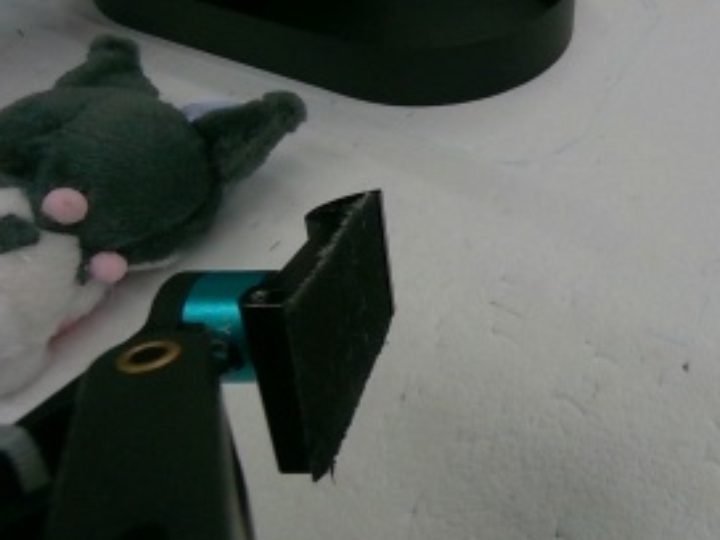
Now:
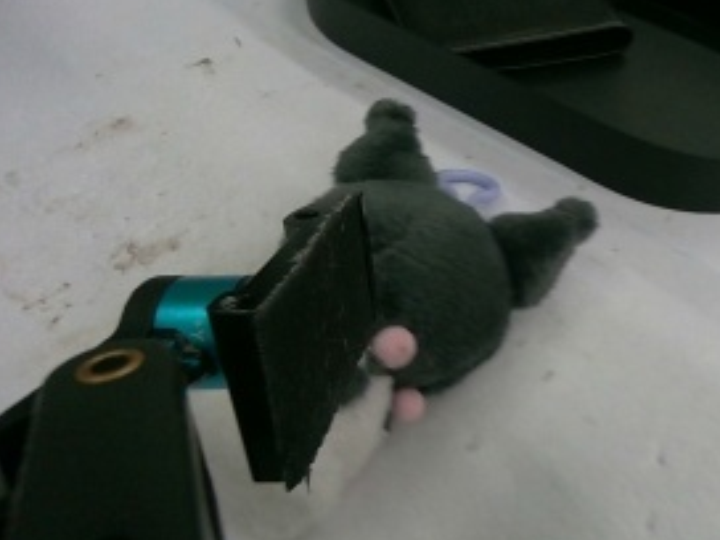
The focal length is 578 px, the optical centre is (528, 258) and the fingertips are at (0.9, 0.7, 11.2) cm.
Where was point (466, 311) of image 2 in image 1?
[141, 174]
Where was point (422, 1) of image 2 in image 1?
out of view
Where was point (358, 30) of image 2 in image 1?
[133, 4]
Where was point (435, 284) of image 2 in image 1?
[102, 153]
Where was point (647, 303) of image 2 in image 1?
[377, 179]
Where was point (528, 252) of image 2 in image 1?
[223, 134]
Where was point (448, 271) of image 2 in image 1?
[118, 143]
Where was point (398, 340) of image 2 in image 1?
[63, 198]
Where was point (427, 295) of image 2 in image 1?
[94, 161]
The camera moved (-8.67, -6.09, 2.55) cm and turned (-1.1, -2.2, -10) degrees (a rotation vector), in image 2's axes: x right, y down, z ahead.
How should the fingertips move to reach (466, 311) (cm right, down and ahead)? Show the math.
In image 1: (141, 174)
Lens distortion: small
Corrected for the turn = (141, 174) rotated by (1.1, 2.2, 10) degrees = (192, 102)
Shift in x = 192 - 466 = -274 px
Pixels from centre = 192 - 528 = -336 px
Depth = (focal length * move right - pixels from centre * move ahead) / shift = (578 * (-8.67) - (-336) * 2.55) / (-274) = (-5011.26 - (-856.8)) / (-274) = -4154.46 / (-274) = 15.2 cm
Right of the camera = (x - centre x) * depth / focal length = (466 - 528) * 15.2 / 578 = -1.6 cm
Down from the camera = (y - centre y) * depth / focal length = (311 - 258) * 15.2 / 578 = 1.4 cm
From the fingertips = (right, down, depth) - fingertips = (-1.6, 1.4, 15.2) - (0.9, 0.7, 11.2) = (-2.5, 0.7, 4.0) cm
Between the fingers? no
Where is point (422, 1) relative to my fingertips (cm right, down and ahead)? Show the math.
In image 1: out of view, so can't triangulate
Estimated depth ~ 29.4 cm
Right of the camera ~ -5.5 cm
Down from the camera ~ -13.2 cm
From the fingertips = (right, down, depth) - fingertips = (-5.5, -13.2, 29.4) - (0.9, 0.7, 11.2) = (-6.4, -13.9, 18.2) cm
Between the fingers? no
